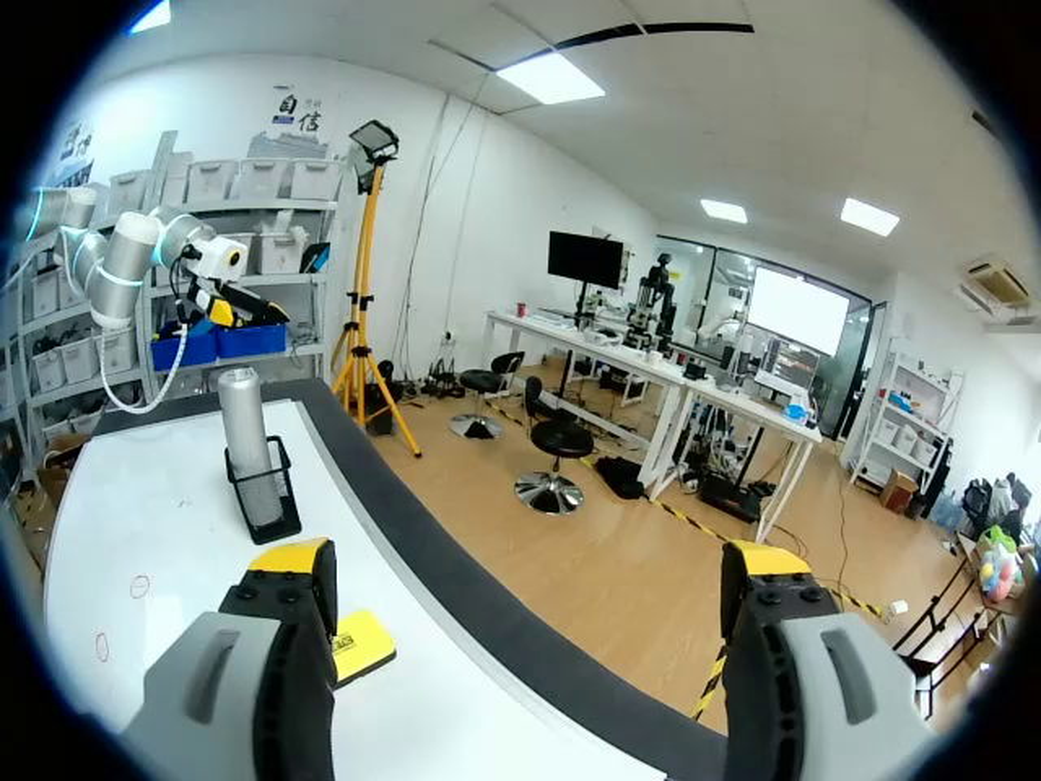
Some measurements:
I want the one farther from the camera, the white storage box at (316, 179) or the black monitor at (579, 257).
The black monitor
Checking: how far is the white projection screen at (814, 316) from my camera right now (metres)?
~1.370 m
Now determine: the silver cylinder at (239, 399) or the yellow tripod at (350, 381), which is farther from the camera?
The yellow tripod
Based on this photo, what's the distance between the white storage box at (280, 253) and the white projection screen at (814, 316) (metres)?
~2.921 m
